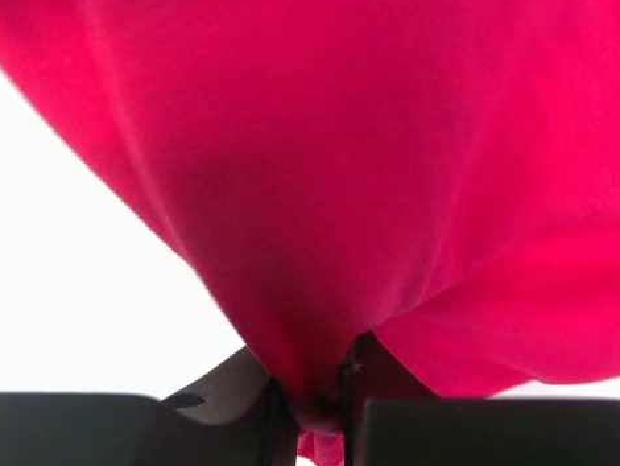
depth difference (the spot at [529, 374] farther than the spot at [285, 147]) (mm): 59
point-to-point distance the spot at [285, 147]–the spot at [119, 396] (mm): 92
the spot at [265, 403] depth (mm): 74
the spot at [507, 345] distance to camera (mm): 168
real distance the spot at [173, 16] to the spot at [265, 403] (mm): 86
the spot at [471, 450] z-depth (mm): 31
shallower of the spot at [173, 16] and the spot at [119, 396]: spot at [119, 396]
